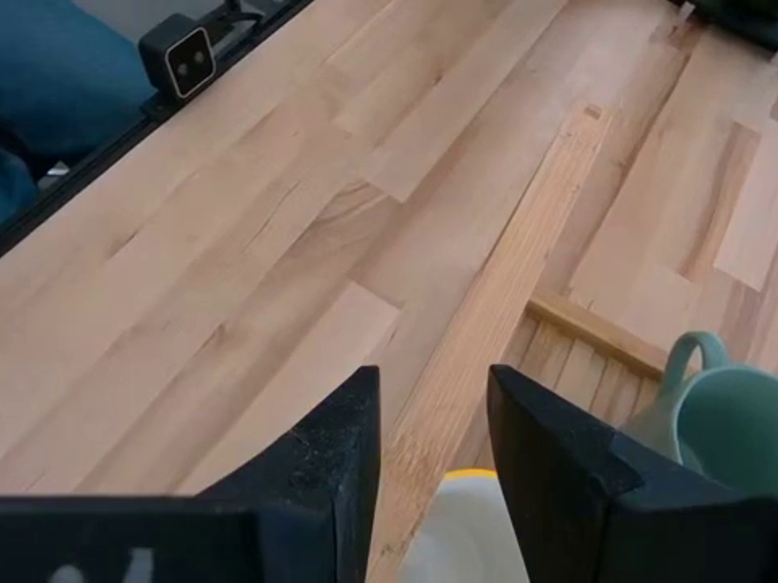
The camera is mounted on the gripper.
[INFO] in-hand camera vertical offset from the tool axis to the green mug at pixel x=730, y=421: 0.117 metres down
[INFO] forward end effector travel left to the green mug at pixel x=730, y=421: 0.159 metres
[INFO] hand lateral shift for the green mug at pixel x=730, y=421: 0.184 metres right
